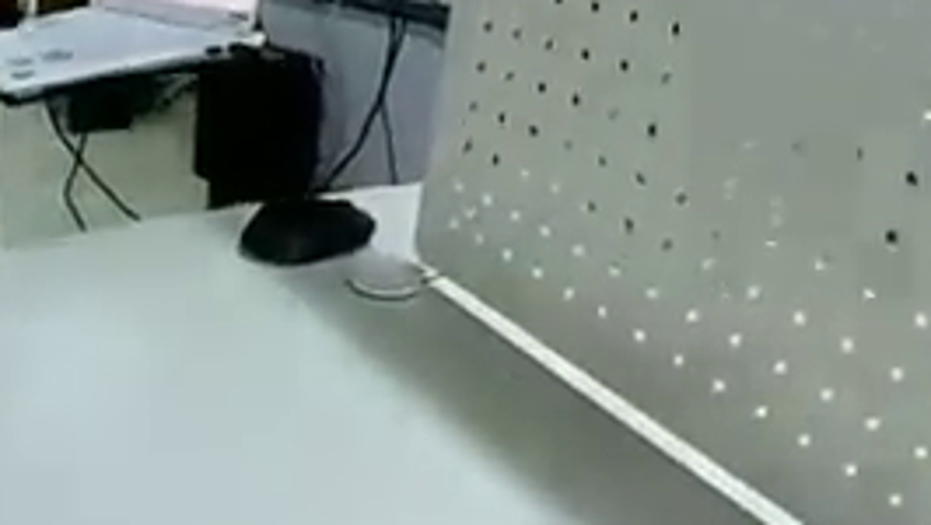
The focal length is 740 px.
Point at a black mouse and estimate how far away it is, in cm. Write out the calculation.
Location: (295, 229)
Endpoints: (243, 232), (372, 232)
Span in pixels = 372 - 243 = 129 px
True span ≈ 9.4 cm
Distance = focal length * true span / span in pixels = 740 * 9.4 / 129 = 53.9 cm
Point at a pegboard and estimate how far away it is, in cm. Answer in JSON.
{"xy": [911, 124], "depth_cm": 24.2}
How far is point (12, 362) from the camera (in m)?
0.346
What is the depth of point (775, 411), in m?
0.317
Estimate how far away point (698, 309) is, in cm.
34.2
